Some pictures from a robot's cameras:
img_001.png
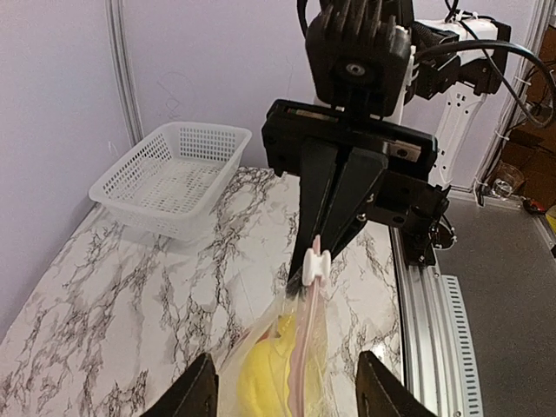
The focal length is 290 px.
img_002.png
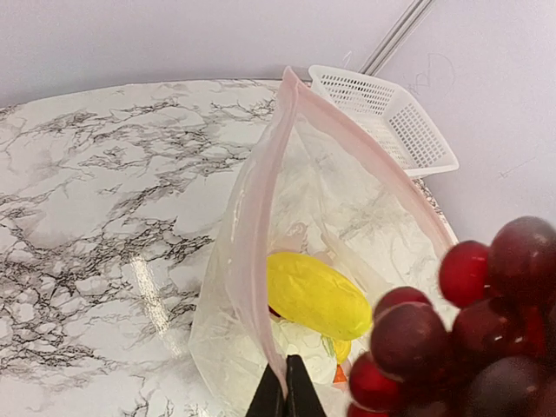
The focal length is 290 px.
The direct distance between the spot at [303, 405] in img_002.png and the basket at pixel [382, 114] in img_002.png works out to 30.4 inches.
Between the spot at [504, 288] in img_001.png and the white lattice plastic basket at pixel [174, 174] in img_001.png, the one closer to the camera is the spot at [504, 288] in img_001.png.
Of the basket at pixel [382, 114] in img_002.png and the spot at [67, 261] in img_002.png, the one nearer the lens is the spot at [67, 261] in img_002.png.
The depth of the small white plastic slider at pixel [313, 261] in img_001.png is 4.8 inches.
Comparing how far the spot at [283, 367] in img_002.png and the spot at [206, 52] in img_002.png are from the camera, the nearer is the spot at [283, 367] in img_002.png.
